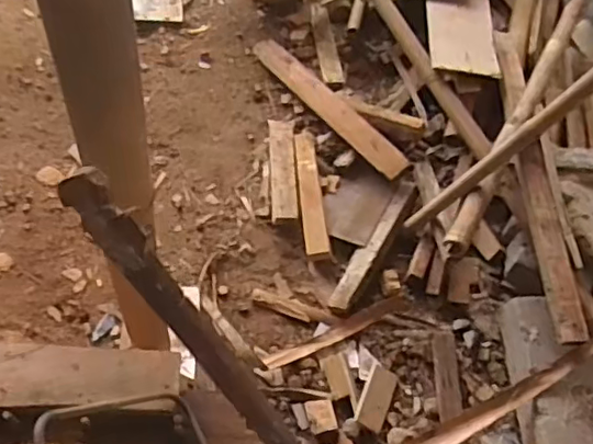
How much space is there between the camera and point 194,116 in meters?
1.803

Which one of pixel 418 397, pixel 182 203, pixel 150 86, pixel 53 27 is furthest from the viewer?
pixel 150 86

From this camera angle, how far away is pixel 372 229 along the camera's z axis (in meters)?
1.621

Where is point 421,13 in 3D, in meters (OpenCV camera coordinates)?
(0.343, -0.573, 1.843)

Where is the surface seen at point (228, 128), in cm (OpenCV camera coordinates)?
(-18.3, -25.2, 179.1)

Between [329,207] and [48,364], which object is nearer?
[48,364]

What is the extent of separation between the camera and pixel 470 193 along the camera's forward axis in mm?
1425

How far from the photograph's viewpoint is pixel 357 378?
1.450 m

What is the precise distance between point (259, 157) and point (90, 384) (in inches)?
46.43

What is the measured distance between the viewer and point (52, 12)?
426 mm

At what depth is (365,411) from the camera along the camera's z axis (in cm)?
142.0

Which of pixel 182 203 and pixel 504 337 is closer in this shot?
pixel 504 337

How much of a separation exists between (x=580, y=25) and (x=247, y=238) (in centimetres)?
114.3

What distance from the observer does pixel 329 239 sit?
164.1 centimetres

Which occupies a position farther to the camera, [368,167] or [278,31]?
[278,31]

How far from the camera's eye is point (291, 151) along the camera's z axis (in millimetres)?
1731

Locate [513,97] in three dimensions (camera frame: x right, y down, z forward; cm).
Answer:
(54.6, -31.4, 167.8)

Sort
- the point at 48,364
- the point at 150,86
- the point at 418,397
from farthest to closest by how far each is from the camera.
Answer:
the point at 150,86, the point at 418,397, the point at 48,364

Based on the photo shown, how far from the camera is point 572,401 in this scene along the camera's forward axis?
1386 millimetres

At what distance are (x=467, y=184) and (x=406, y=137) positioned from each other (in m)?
0.331

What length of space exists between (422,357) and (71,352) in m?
1.032

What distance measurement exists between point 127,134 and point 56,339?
1.119m

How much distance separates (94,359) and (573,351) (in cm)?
107.9
